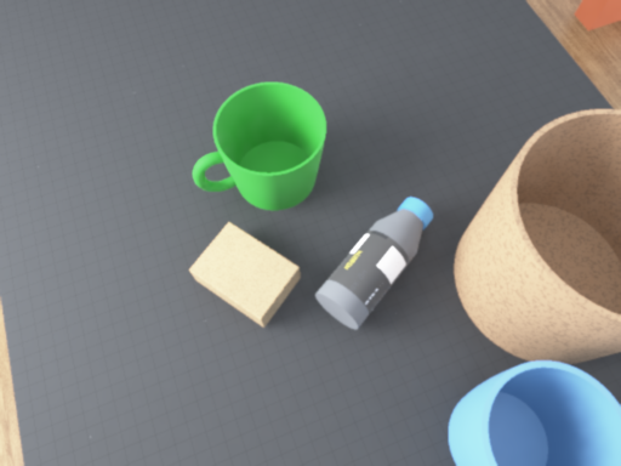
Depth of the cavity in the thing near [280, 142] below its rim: 77 millimeters
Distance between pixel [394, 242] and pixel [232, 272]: 141 millimeters
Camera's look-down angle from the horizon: 66 degrees
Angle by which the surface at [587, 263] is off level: 0 degrees
